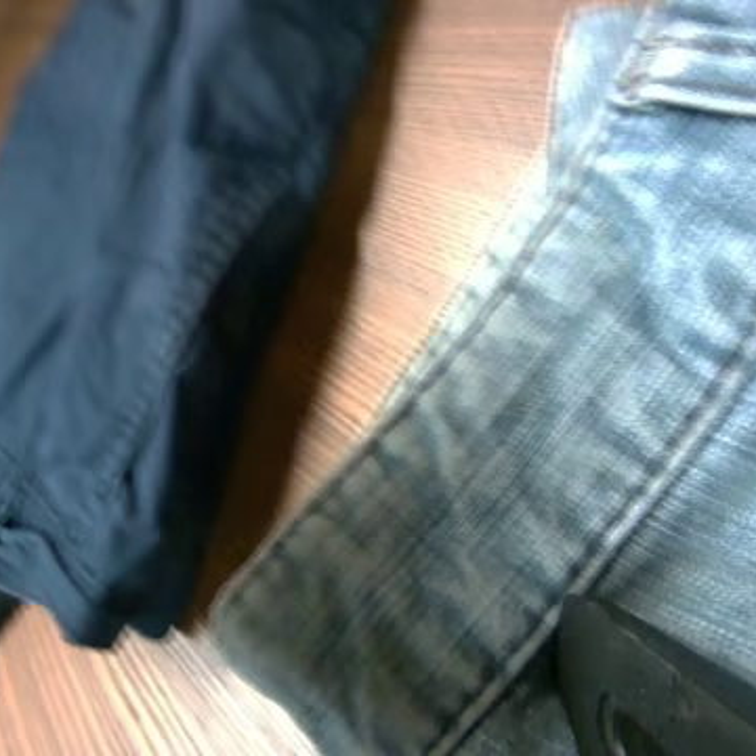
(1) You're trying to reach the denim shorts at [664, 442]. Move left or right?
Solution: right
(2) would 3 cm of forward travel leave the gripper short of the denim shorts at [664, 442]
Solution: yes
